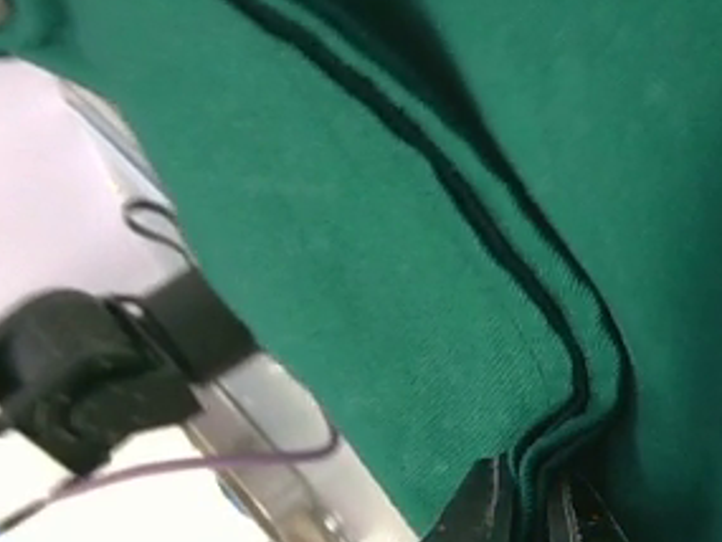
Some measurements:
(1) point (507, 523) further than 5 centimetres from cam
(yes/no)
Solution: Yes
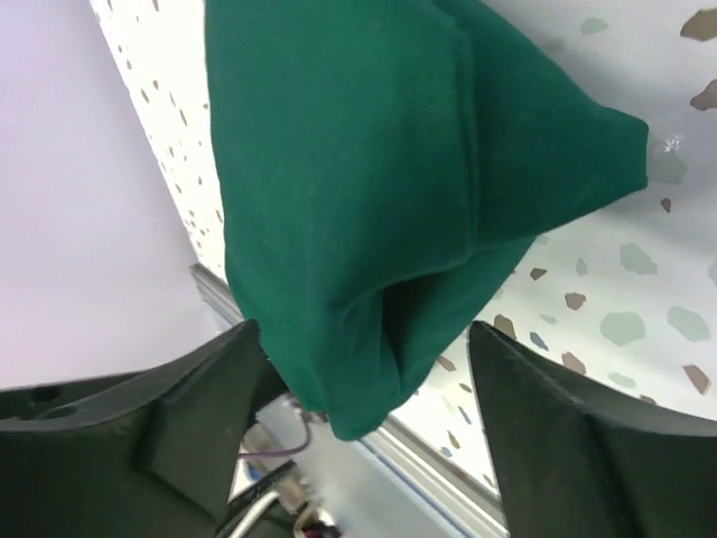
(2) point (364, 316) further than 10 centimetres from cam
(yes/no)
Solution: Yes
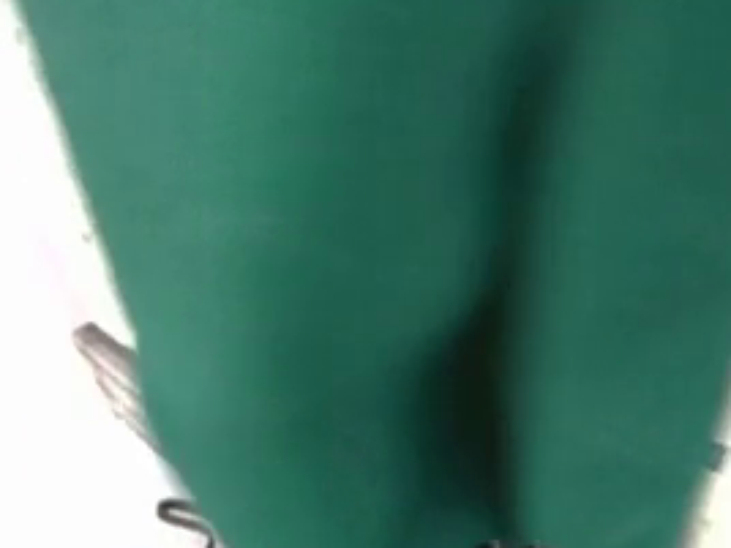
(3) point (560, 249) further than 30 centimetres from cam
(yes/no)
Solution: No
